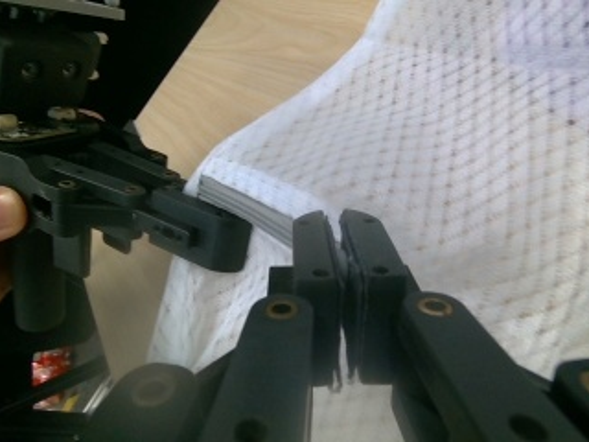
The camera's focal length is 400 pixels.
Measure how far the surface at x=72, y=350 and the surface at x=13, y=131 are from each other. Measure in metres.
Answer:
1.559 m
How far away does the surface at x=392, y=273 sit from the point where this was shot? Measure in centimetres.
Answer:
7.3 cm
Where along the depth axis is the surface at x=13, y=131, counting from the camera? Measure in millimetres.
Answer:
163 mm
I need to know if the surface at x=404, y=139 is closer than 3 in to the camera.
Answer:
nope
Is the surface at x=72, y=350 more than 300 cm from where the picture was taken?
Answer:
nope
